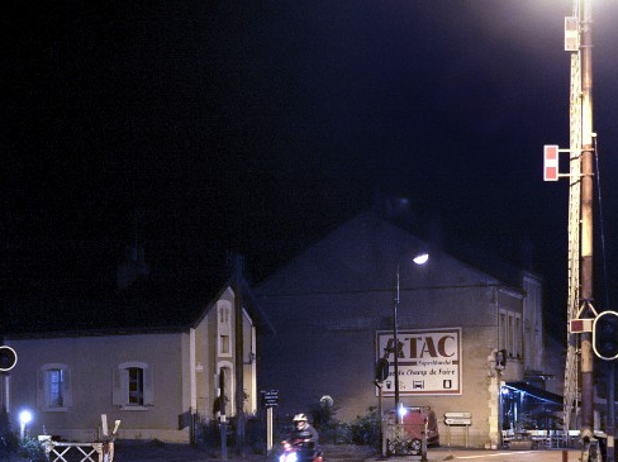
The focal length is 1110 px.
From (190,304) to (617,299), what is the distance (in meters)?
36.5

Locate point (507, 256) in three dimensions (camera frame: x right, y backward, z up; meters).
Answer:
(10.37, -57.96, -1.32)

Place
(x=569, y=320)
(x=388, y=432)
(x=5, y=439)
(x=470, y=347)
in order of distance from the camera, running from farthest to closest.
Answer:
(x=470, y=347) > (x=388, y=432) > (x=5, y=439) > (x=569, y=320)

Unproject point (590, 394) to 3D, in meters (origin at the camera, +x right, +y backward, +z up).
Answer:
(4.26, -16.67, -2.47)

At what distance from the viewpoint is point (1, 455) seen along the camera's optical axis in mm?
21278

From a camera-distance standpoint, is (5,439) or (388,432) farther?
(388,432)

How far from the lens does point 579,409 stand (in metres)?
19.7

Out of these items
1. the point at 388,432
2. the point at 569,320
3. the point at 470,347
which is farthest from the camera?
the point at 470,347

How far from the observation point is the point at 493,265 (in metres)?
51.7

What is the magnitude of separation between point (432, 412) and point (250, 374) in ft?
25.2

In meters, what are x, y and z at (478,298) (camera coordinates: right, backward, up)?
(7.16, -46.88, -2.84)

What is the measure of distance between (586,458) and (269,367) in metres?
36.1

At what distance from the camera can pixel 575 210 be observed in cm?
1834

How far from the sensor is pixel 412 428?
39932 mm

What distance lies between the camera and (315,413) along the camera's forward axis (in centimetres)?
4536

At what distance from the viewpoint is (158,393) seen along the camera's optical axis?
134 feet

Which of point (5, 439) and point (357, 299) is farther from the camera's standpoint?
point (357, 299)

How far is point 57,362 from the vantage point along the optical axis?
43292 mm

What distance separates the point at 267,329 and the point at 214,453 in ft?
33.1

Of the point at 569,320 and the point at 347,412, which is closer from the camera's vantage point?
the point at 569,320

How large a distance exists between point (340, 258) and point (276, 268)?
3.58 meters

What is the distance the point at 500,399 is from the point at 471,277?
5.27 metres

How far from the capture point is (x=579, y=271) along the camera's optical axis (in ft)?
66.6
